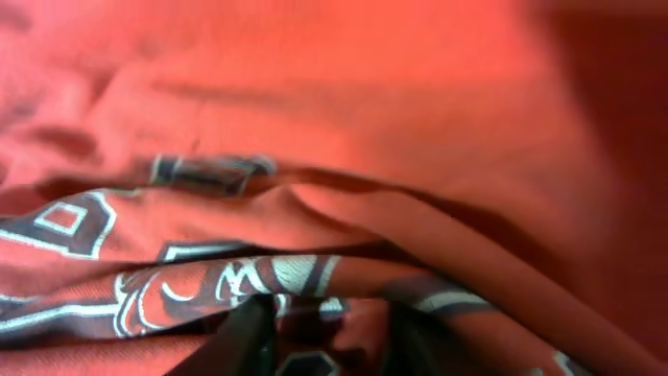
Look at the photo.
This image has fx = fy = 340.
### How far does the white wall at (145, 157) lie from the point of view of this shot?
not in this picture

### What is the distance between point (402, 281) and the shirt at (364, 104), measured point to point?
54 mm

